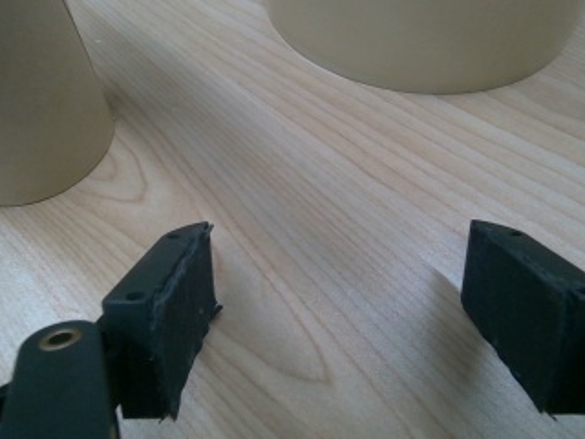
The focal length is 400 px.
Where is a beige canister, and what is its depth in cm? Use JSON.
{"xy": [425, 46], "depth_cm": 12.9}
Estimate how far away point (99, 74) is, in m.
0.151
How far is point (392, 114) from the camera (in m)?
0.140
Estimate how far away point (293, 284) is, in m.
0.108
